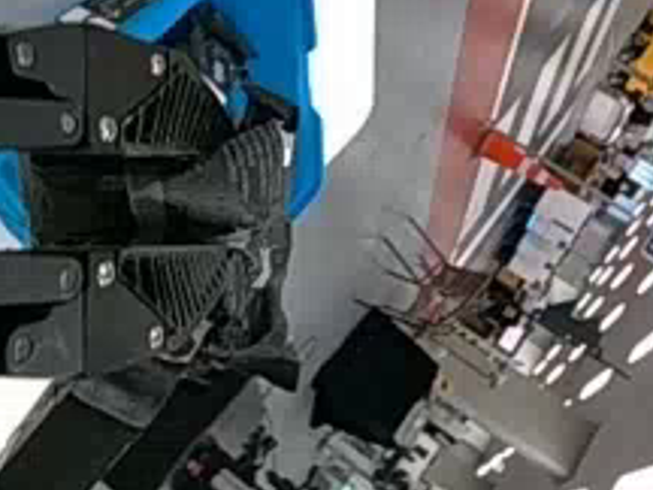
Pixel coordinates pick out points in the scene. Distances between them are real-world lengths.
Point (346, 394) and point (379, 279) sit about 2.8 feet from each other.
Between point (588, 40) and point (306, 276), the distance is 13.9 feet.
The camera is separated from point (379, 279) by 15.7 feet.
